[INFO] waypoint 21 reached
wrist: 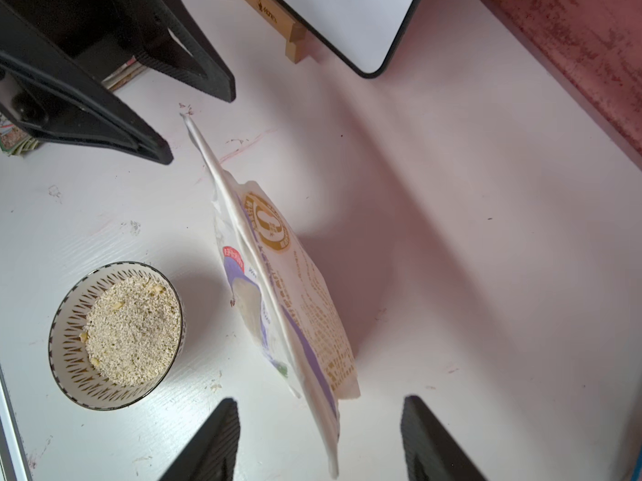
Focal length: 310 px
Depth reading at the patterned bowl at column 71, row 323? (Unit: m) roughly 0.272 metres
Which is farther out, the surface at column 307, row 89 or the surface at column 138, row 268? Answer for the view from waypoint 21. the surface at column 307, row 89
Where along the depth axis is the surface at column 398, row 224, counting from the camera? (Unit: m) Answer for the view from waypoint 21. roughly 0.348 metres
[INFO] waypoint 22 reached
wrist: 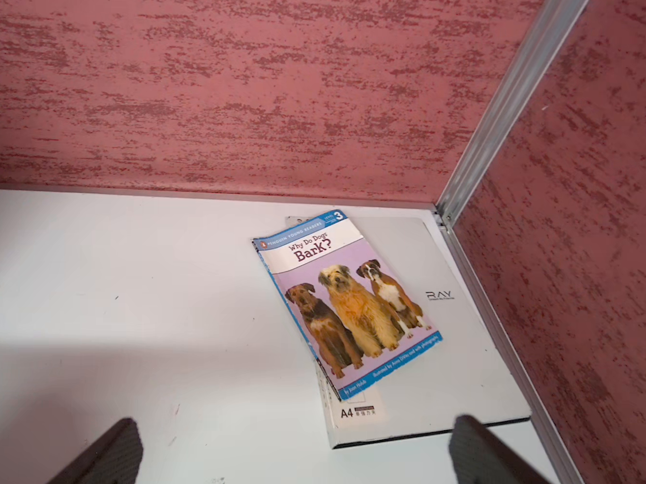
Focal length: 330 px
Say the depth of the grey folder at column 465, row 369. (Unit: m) roughly 0.409 metres
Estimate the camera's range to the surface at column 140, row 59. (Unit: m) roughly 0.413 metres
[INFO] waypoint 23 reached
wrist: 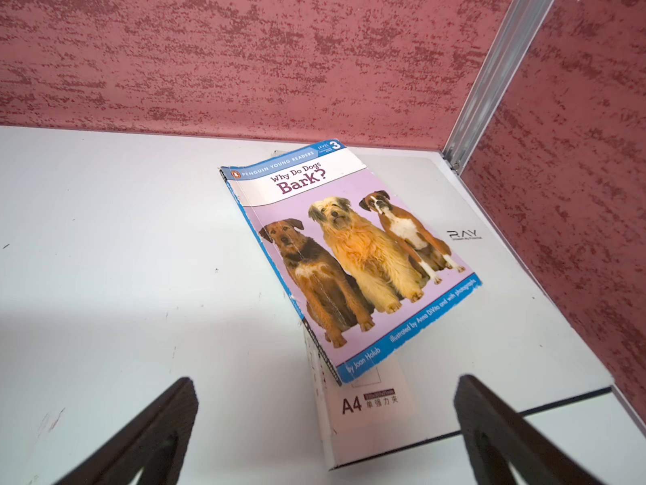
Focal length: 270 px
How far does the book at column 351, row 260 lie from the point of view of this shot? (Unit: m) roughly 0.236 metres
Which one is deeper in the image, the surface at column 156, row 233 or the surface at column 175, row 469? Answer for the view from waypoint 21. the surface at column 156, row 233
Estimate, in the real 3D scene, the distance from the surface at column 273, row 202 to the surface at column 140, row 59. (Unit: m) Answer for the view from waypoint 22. roughly 0.273 metres
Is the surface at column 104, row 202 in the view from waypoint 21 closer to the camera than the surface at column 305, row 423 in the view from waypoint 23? no
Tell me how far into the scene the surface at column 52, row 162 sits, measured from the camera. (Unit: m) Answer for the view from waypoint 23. roughly 0.303 metres
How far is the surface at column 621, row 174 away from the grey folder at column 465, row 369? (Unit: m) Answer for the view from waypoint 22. roughly 0.259 metres
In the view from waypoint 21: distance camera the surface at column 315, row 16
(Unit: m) roughly 0.343 metres
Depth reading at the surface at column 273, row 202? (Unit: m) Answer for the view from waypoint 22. roughly 0.577 metres
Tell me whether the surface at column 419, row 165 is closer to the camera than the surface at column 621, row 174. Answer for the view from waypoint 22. no
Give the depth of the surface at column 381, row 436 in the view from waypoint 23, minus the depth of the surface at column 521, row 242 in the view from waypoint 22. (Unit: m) -0.345 metres
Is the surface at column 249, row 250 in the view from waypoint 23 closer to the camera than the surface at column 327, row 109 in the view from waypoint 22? yes
